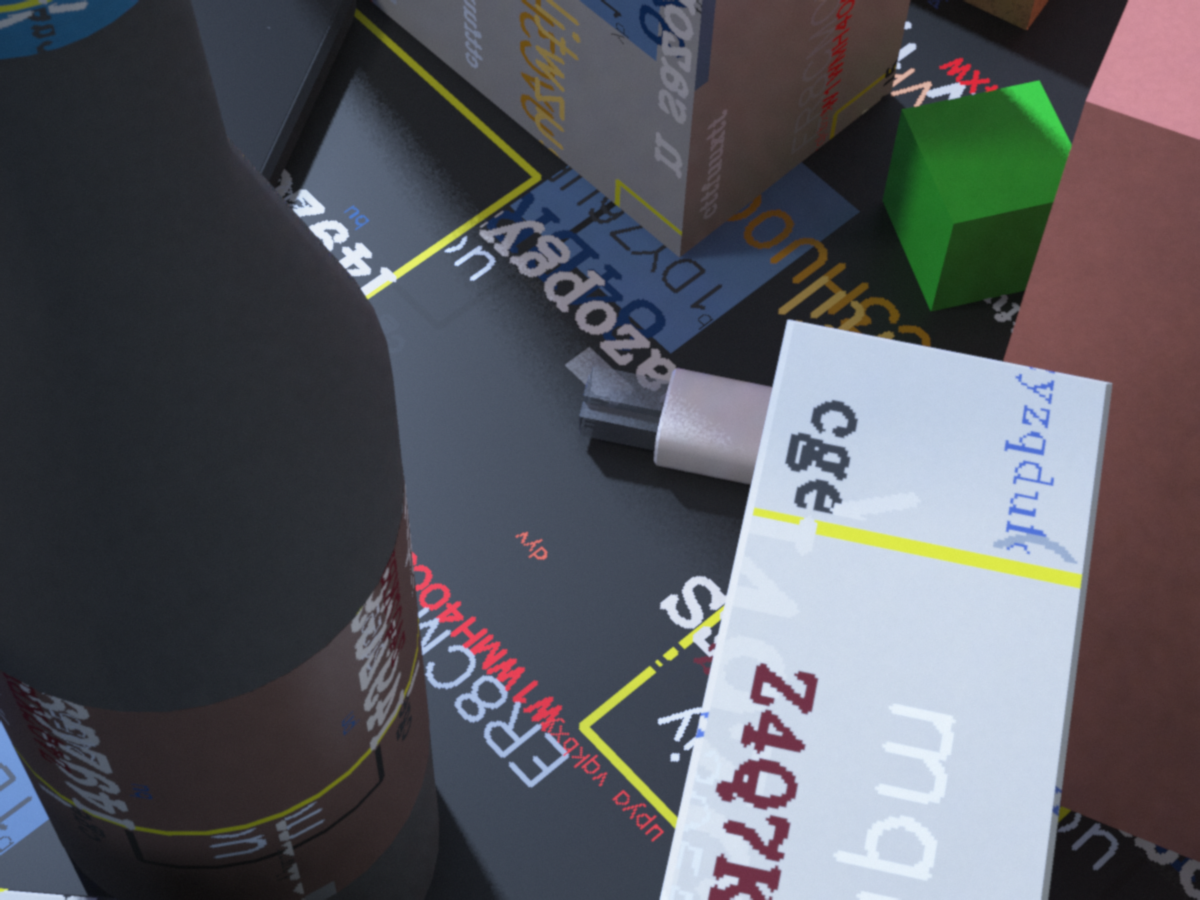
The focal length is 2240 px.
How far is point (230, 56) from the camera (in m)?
0.460
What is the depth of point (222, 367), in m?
0.232
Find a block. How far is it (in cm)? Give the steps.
Position in the image: (975, 190)
Endpoints: (960, 97), (1004, 294)
Size in the image = √((1004 - 960)² + (294 - 97)²) = 202 px
Actual size ≈ 4.0 cm
Distance = focal length · actual size / size in the image = 2240 · 4.0 / 202 = 44.4 cm
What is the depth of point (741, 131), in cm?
42.7
